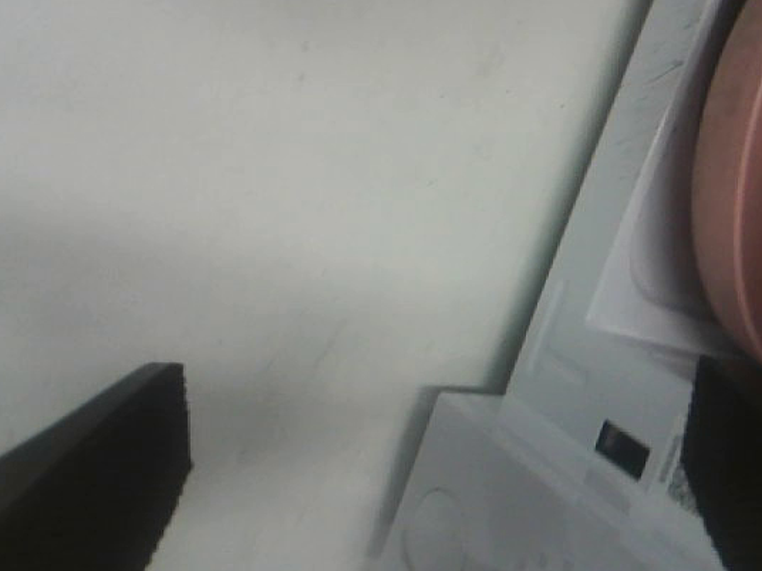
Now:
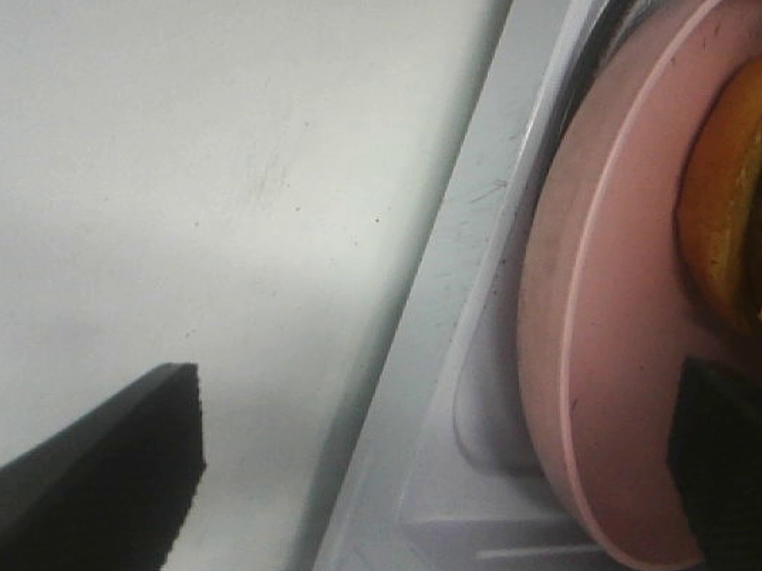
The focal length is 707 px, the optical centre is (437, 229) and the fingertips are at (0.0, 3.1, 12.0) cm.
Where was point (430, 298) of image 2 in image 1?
[611, 161]
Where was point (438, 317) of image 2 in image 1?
[621, 172]
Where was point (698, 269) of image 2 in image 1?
out of view
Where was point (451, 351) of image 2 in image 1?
[633, 196]
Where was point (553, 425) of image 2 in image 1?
[724, 241]
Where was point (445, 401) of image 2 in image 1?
[626, 238]
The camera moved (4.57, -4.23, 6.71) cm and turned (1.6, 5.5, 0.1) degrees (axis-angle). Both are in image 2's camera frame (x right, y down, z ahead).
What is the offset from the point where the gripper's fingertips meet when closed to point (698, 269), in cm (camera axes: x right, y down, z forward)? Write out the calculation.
In image 1: out of view, so can't triangulate
Depth by eye ~ 24.6 cm
Right of the camera = (x - centre x) * depth / focal length = (698 - 437) * 24.6 / 707 = 9.1 cm
Down from the camera = (y - centre y) * depth / focal length = (269 - 229) * 24.6 / 707 = 1.4 cm
From the fingertips = (right, down, depth) - fingertips = (9.1, 1.4, 24.6) - (0.0, 3.1, 12.0) = (9.1, -1.7, 12.6) cm
Between the fingers? no
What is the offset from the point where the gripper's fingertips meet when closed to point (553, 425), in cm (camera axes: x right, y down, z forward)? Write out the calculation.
In image 1: (724, 241)
Lens distortion: small
Without the rotation = (724, 241) rotated by (-1.6, -5.5, -0.1) degrees = (648, 260)
Parallax in y = 260 - 425 = -165 px
Pixels from centre = 260 - 229 = 31 px
Depth = (focal length * move down - pixels from centre * move ahead) / parallax = (707 * (-4.23) - 31 * 6.71) / (-165) = (-2990.61 - 208.01) / (-165) = -3198.62 / (-165) = 19.4 cm
Right of the camera = (x - centre x) * depth / focal length = (553 - 437) * 19.4 / 707 = 3.2 cm
Down from the camera = (y - centre y) * depth / focal length = (425 - 229) * 19.4 / 707 = 5.4 cm
From the fingertips = (right, down, depth) - fingertips = (3.2, 5.4, 19.4) - (0.0, 3.1, 12.0) = (3.2, 2.3, 7.4) cm
Between the fingers? no
